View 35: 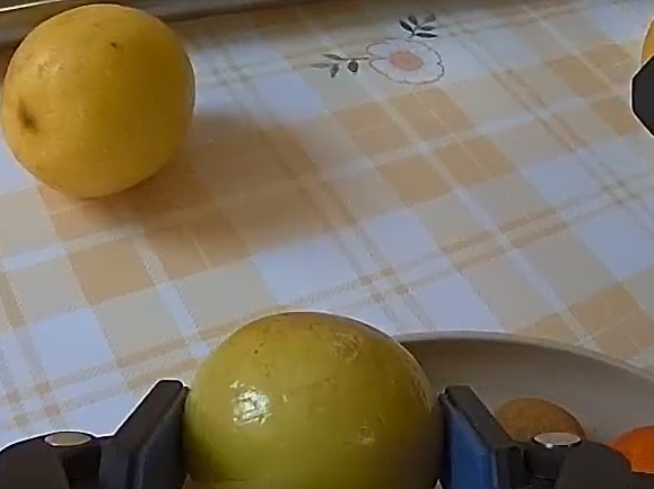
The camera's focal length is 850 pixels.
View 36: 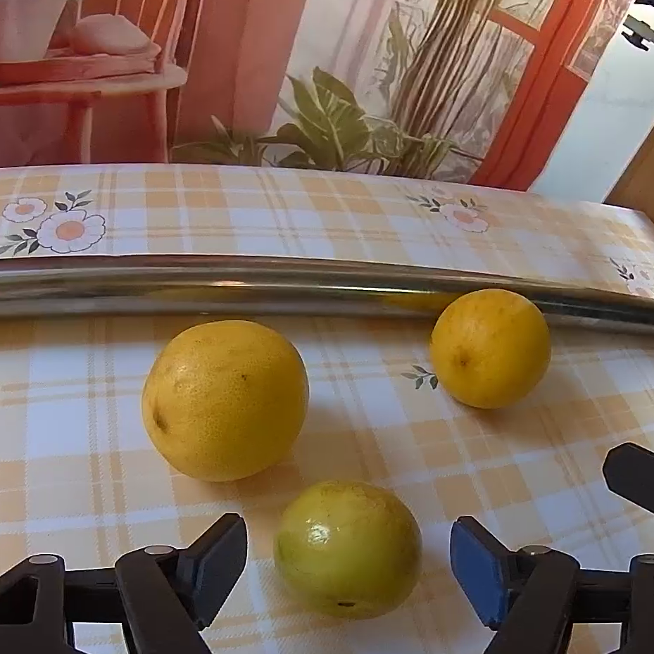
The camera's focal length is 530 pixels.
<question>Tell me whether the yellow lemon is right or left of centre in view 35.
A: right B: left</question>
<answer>B</answer>
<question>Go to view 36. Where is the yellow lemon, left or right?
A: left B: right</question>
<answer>A</answer>
